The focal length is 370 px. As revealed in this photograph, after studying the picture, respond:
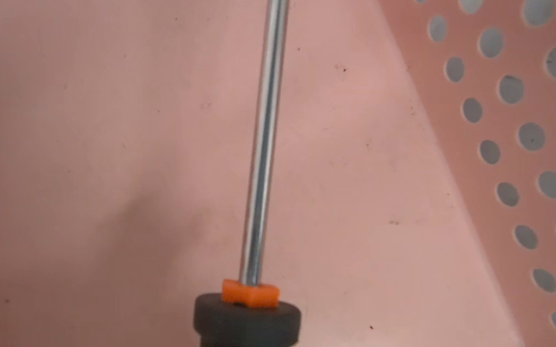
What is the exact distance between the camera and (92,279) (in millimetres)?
121

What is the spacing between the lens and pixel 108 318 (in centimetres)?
12.0

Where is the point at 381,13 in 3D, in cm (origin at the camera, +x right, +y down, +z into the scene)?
(3.9, -5.7, 16.0)

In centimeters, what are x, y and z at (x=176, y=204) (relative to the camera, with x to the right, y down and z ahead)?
(-3.8, 1.1, 13.2)

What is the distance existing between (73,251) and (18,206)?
0.083 ft

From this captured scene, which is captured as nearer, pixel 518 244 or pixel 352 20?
pixel 518 244

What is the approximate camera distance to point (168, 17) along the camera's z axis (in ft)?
0.470

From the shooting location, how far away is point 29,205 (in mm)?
121

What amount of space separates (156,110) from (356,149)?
0.078m

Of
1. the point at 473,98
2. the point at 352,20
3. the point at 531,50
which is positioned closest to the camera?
the point at 531,50

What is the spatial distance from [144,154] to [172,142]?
0.037ft

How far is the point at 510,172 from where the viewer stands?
0.132 m

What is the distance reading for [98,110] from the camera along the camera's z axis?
0.433ft

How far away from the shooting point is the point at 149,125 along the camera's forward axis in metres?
0.135

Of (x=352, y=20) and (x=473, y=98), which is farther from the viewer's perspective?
(x=352, y=20)

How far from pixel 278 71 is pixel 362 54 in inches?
2.91

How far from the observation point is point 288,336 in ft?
0.239

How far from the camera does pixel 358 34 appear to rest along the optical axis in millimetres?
157

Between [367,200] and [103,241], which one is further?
[367,200]

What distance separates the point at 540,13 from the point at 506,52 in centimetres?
1.2

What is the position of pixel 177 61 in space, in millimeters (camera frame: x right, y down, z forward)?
(-40, -39, 141)

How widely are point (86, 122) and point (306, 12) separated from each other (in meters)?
0.094

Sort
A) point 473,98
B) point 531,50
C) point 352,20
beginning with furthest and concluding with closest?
1. point 352,20
2. point 473,98
3. point 531,50
